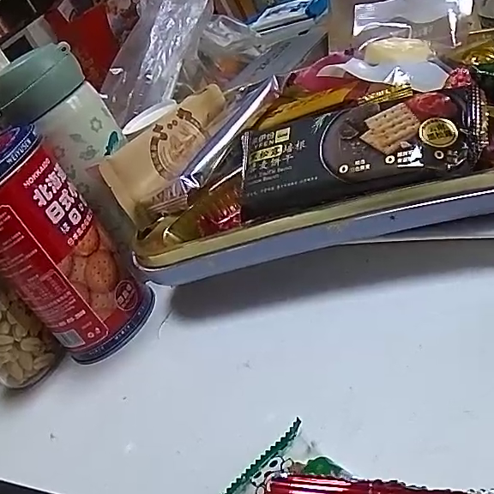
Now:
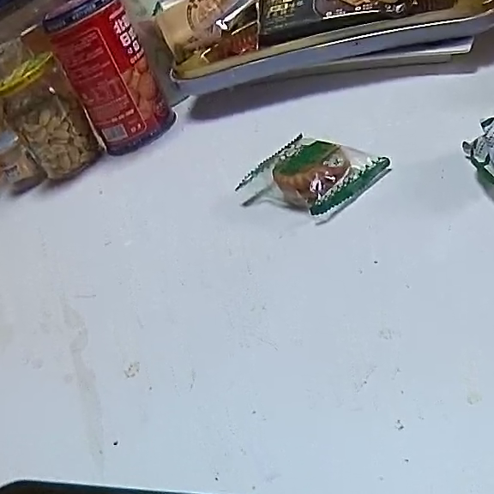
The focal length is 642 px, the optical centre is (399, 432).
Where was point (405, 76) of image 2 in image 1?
[473, 267]
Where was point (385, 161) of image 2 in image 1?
out of view
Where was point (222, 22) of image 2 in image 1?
[193, 171]
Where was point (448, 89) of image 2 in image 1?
out of view
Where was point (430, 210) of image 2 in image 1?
out of view
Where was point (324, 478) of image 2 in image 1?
out of view
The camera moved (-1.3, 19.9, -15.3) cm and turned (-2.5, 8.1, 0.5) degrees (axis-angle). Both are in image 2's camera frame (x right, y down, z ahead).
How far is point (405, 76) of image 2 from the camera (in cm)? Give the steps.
Same point in image 1: (473, 267)
Lens distortion: too large to triangulate
Depth by eye ≈ 48.3 cm
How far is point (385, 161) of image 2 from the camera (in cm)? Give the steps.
Same point in image 1: out of view, so can't triangulate
Depth by eye ≈ 39.9 cm
